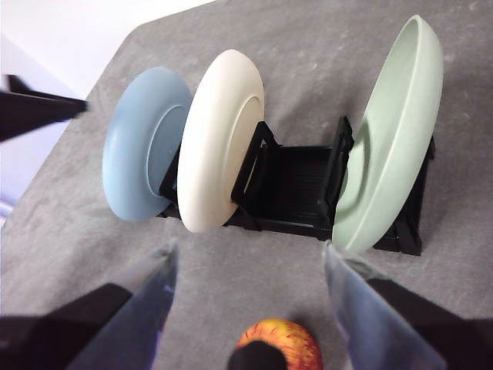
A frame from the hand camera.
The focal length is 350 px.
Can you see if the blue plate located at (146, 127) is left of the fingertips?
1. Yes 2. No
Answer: 1.
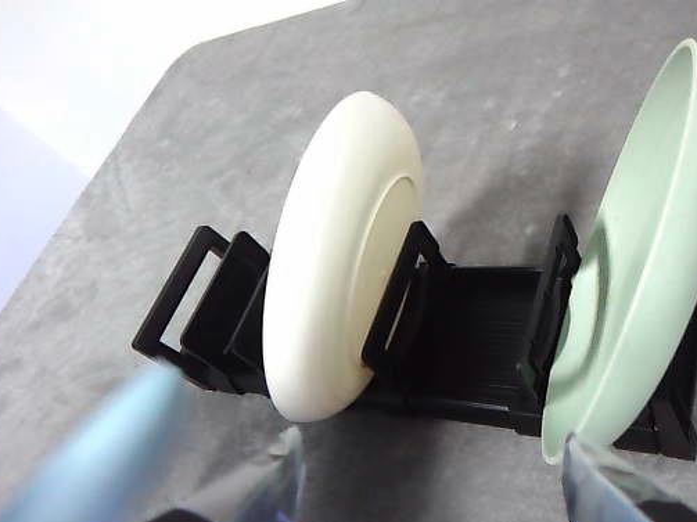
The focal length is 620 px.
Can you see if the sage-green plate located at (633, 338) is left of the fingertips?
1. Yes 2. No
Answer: 2.
